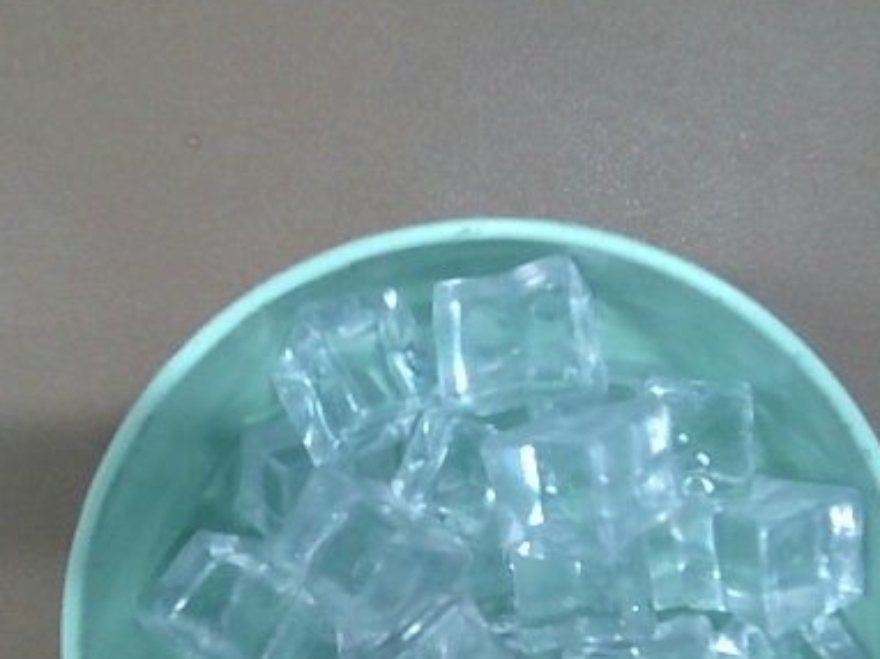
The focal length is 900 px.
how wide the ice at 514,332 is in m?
0.026 m
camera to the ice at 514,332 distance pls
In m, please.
0.146 m
